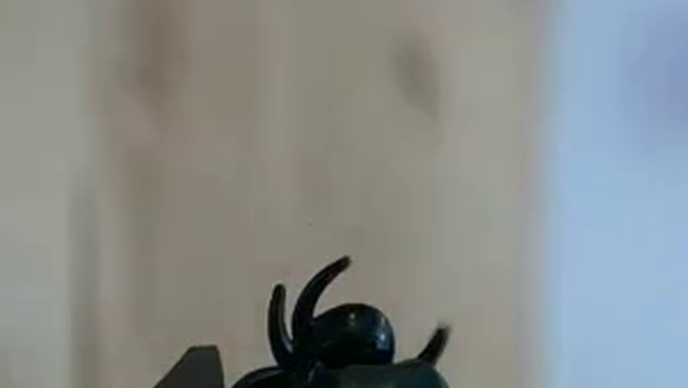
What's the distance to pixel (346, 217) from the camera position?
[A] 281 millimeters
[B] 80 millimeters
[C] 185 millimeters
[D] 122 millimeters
C
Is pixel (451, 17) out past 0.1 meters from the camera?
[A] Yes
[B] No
A
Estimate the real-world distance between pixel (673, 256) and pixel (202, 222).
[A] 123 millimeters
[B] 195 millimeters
A
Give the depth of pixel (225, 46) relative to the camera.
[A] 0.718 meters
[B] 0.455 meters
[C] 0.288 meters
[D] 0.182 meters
D
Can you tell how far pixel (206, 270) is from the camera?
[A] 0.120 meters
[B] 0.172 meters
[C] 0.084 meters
B
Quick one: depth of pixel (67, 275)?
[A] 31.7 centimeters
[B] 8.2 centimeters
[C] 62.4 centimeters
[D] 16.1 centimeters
D
